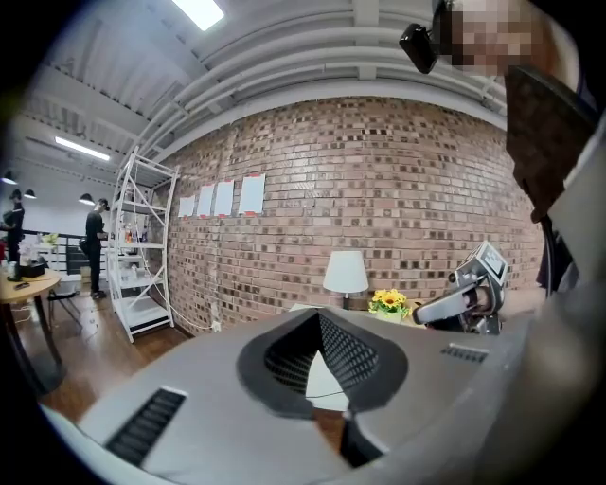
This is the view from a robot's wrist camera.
Query: How far apart, point to point, are the surface at (x=234, y=187) and the surface at (x=324, y=318)? (in cm)
Result: 122.5 centimetres.
Query: For this photo, is the surface at (x=290, y=173) or the surface at (x=324, y=318) closer to the camera?
Result: The surface at (x=324, y=318).
Query: What's the camera depth reading for the surface at (x=329, y=283)? (in cm)
Result: 61.5 centimetres.
Query: Not the pixel distance, the real one: how far is the surface at (x=290, y=173) from the surface at (x=255, y=135)? (in cm)
Result: 56.4 centimetres.
Query: Could you estimate how far the surface at (x=291, y=196) is from the camera? (in cm)
Result: 91.6 centimetres.
Query: How far away from the viewer does the surface at (x=283, y=207) sit? (in cm)
Result: 92.2 centimetres.
Query: What's the depth to the surface at (x=255, y=135)? (in cm)
Result: 102.7 centimetres.
